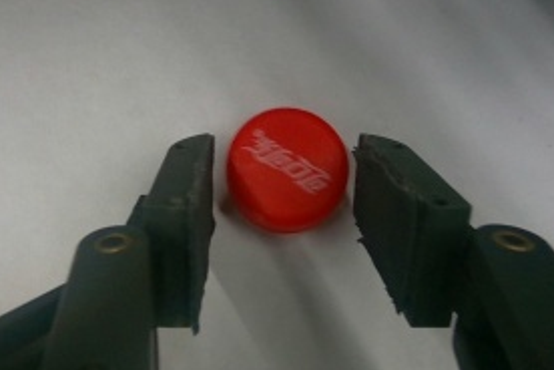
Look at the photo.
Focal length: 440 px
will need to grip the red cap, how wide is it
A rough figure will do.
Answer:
25 millimeters
